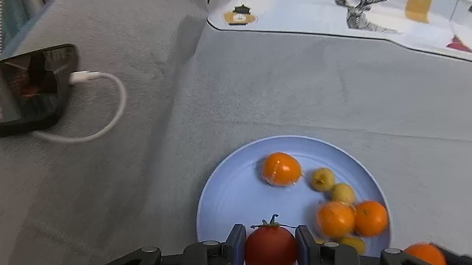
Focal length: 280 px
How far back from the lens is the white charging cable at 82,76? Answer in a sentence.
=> Its depth is about 15.6 cm.
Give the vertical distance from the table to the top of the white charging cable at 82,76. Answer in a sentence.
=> Its top is 16.6 cm up.
